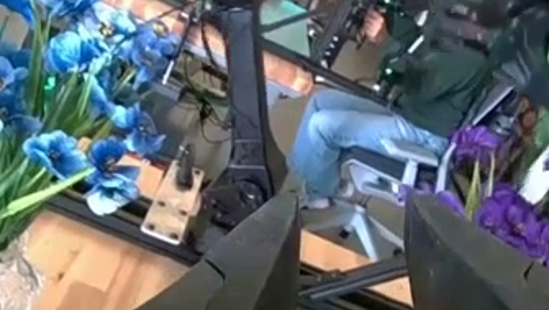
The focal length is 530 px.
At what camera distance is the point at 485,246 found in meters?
0.079

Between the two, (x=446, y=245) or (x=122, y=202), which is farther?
(x=122, y=202)

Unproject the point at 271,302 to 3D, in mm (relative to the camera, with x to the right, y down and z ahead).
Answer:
(0, 19, 69)

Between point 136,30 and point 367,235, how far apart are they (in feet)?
6.977

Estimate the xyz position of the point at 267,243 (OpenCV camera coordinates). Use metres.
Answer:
(-0.001, 0.013, 0.081)

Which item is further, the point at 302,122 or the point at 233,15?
the point at 302,122

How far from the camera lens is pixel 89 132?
352mm

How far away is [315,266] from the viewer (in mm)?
765

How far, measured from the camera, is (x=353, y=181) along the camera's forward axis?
2.243 m

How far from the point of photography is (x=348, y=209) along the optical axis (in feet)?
7.656

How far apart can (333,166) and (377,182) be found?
197 mm

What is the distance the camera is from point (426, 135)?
2118mm

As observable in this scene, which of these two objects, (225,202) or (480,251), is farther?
(225,202)

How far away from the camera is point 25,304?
42.6 cm

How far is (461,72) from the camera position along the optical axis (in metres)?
1.961

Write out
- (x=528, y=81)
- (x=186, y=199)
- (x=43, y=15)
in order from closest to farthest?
(x=43, y=15)
(x=528, y=81)
(x=186, y=199)

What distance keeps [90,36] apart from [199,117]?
94.13 inches

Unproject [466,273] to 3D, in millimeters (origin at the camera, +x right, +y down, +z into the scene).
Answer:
(27, 16, 73)

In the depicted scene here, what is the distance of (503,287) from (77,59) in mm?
305

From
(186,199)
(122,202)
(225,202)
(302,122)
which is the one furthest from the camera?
(302,122)

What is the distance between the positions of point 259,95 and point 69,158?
0.311 m

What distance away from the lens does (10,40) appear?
1.138ft

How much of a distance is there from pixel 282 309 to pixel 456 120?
83.09 inches
